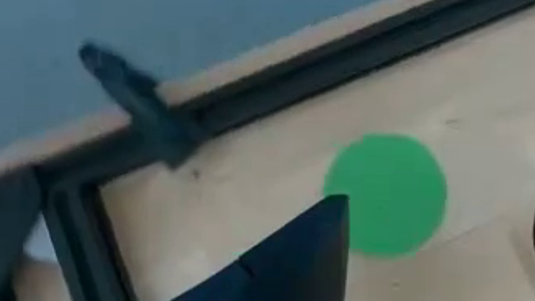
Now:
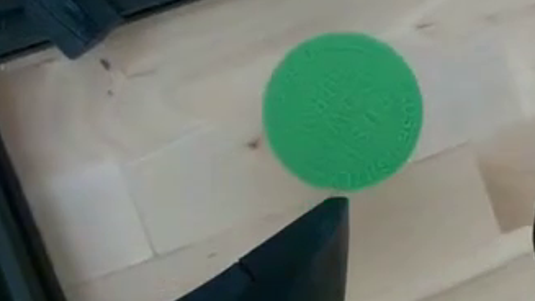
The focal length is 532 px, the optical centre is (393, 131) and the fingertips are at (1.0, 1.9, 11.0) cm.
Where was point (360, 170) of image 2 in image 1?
[399, 243]
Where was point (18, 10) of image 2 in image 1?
[133, 137]
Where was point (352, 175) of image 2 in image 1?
[392, 247]
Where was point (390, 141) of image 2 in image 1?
[422, 216]
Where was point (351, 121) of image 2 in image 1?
[391, 205]
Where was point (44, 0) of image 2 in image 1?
[153, 127]
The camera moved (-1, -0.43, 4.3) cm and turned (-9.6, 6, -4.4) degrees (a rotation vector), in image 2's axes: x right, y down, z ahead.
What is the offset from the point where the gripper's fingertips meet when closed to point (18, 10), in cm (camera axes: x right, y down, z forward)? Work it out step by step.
Same point in image 1: (133, 137)
Lens distortion: small
With the camera's turn undone = (133, 137) rotated by (9.6, -6, 4.4) degrees = (59, 21)
Shift in x = 59 - 18 = 41 px
Pixels from centre = 59 - 393 = -334 px
Depth = (focal length * move right - pixels from centre * move ahead) / shift = (532 * (-1) - (-334) * 4.3) / 41 = (-532 - (-1436.2)) / 41 = 904.2 / 41 = 22.1 cm
Right of the camera ~ -15.8 cm
Down from the camera ~ -5.1 cm
Offset = (right, down, depth) - fingertips = (-15.8, -5.1, 22.1) - (1.0, 1.9, 11.0) = (-16.8, -7.0, 11.1) cm
Between the fingers? no
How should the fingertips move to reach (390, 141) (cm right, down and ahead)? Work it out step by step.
Same point in image 1: (422, 216)
Lens distortion: small
With the camera's turn undone = (422, 216) rotated by (9.6, -6, 4.4) degrees = (363, 126)
Shift in x = 363 - 390 = -27 px
Pixels from centre = 363 - 393 = -30 px
Depth = (focal length * move right - pixels from centre * move ahead) / shift = (532 * (-1) - (-30) * 4.3) / (-27) = (-532 - (-129)) / (-27) = -403 / (-27) = 14.9 cm
Right of the camera = (x - centre x) * depth / focal length = (390 - 393) * 14.9 / 532 = -0.1 cm
Down from the camera = (y - centre y) * depth / focal length = (141 - 131) * 14.9 / 532 = 0.3 cm
Offset = (right, down, depth) - fingertips = (-0.1, 0.3, 14.9) - (1.0, 1.9, 11.0) = (-1.1, -1.6, 3.9) cm
Between the fingers? no
